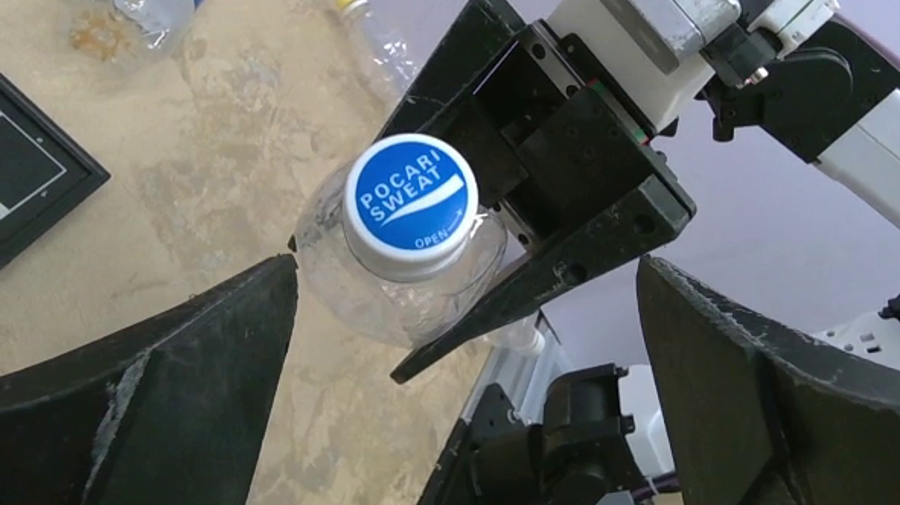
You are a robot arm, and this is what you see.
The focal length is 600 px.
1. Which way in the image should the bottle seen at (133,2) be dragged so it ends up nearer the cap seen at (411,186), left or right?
right
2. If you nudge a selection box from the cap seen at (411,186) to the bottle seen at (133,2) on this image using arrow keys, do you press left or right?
left
